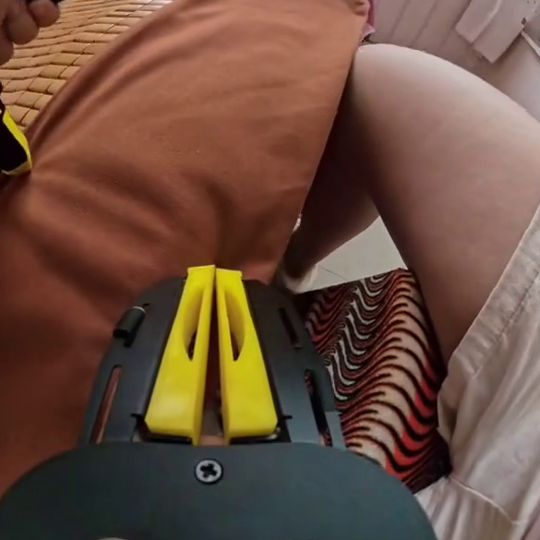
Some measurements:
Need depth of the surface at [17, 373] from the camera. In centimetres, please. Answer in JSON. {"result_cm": 11.2}
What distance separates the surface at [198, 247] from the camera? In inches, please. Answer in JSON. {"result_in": 6.4}
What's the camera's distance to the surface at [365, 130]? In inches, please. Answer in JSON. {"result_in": 8.9}
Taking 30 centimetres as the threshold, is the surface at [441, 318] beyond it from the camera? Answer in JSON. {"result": false}
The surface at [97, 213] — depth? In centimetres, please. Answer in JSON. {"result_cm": 14.1}
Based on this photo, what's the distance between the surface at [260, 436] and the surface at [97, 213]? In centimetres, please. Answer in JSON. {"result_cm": 15.8}
